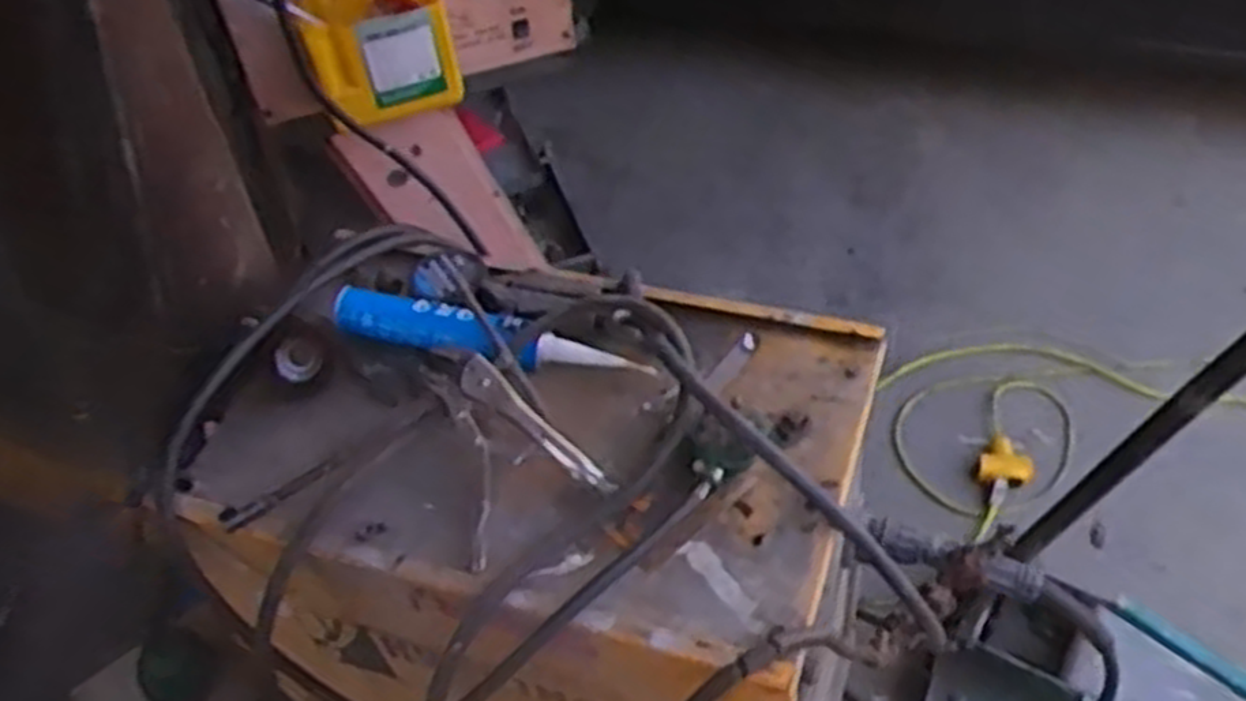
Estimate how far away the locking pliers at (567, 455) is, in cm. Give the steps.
Edges: (419, 367), (615, 488)
True size across the line of sight ≈ 20.4 cm
Apparent size = √((615 - 419)² + (488 - 367)²) = 230 px
Focal length ≈ 1090 px
Distance from the camera = focal length · true size / apparent size = 1090 · 20.4 / 230 = 96.7 cm
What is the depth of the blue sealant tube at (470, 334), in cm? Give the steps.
Edges: (331, 308), (659, 373)
True size across the line of sight ≈ 31.8 cm
Apparent size = √((659 - 331)² + (373 - 308)²) = 334 px
Distance from the camera = focal length · true size / apparent size = 1090 · 31.8 / 334 = 103.8 cm
